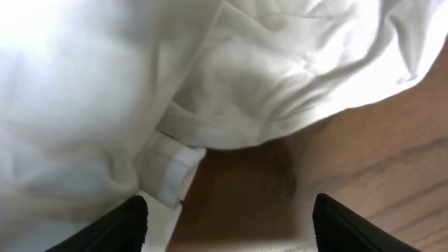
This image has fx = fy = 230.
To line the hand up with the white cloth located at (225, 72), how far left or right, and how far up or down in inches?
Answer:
Right: 0.0 in; up: 1.8 in.
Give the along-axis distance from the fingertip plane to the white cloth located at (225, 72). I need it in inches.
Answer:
1.7 in.
